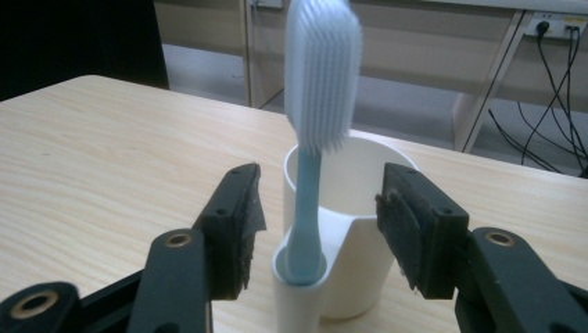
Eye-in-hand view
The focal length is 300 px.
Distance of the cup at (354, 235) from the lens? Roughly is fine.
0.14 m
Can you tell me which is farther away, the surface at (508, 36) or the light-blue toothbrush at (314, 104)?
the surface at (508, 36)
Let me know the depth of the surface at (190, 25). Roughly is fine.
1.46 m
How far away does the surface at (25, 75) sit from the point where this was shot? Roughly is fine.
1.05 m
